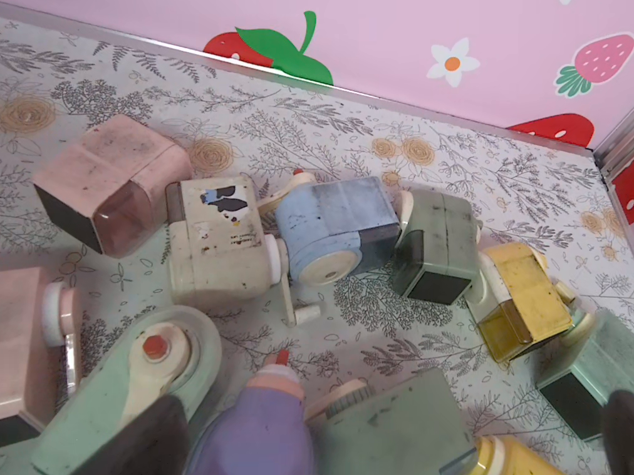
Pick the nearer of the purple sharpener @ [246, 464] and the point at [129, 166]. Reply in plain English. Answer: Out of the purple sharpener @ [246, 464] and the point at [129, 166], closest to the camera is the purple sharpener @ [246, 464].
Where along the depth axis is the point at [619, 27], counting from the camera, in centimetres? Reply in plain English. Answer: Seen from the camera, the point at [619, 27] lies at a depth of 38.8 centimetres.
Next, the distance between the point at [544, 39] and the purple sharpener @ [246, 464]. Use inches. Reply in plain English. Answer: The vector from the point at [544, 39] to the purple sharpener @ [246, 464] has a length of 18.2 inches.
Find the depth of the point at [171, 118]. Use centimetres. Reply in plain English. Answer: Seen from the camera, the point at [171, 118] lies at a depth of 42.7 centimetres.
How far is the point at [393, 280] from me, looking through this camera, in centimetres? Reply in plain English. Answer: Looking through the camera, the point at [393, 280] is about 36.0 centimetres away.
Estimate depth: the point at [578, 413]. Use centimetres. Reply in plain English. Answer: Along the camera's viewing axis, the point at [578, 413] is 31.3 centimetres out.
